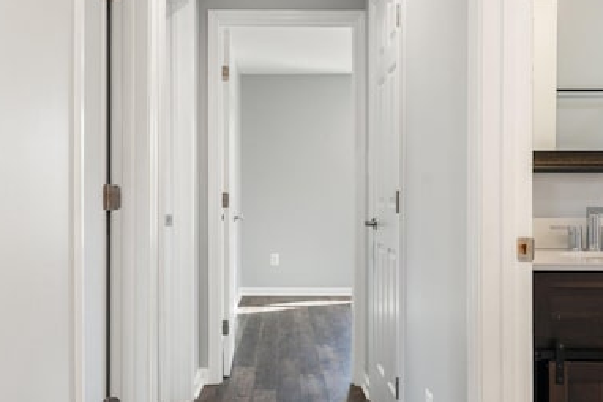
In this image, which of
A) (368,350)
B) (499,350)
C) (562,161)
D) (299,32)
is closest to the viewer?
(499,350)

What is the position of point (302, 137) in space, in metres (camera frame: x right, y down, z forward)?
(0.01, -0.68, 7.67)

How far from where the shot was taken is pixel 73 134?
1573mm

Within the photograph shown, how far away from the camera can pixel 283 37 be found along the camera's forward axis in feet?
19.4

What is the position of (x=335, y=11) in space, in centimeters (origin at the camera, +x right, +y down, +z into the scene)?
(20, -111, 417)

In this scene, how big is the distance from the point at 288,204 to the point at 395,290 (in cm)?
459

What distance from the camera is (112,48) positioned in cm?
253

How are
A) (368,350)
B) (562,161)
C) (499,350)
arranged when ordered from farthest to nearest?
(368,350) > (562,161) > (499,350)

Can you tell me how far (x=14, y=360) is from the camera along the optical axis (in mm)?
1274

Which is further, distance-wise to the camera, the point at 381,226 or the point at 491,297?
the point at 381,226

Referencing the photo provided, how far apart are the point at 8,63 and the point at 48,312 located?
19.9 inches

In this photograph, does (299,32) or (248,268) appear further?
(248,268)

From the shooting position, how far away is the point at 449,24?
212 centimetres

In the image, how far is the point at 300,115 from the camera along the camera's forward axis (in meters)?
7.67

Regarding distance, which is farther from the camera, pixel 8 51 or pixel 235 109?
pixel 235 109

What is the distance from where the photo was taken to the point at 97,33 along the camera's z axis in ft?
8.10

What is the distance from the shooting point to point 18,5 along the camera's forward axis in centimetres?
128

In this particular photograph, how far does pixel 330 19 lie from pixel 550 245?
7.36 ft

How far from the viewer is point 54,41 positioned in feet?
4.83

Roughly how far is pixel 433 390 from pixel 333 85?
5663mm

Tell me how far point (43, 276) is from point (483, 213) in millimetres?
1018

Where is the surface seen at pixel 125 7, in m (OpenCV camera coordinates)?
(-0.63, -0.69, 2.54)

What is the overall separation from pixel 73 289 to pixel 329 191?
6.17m
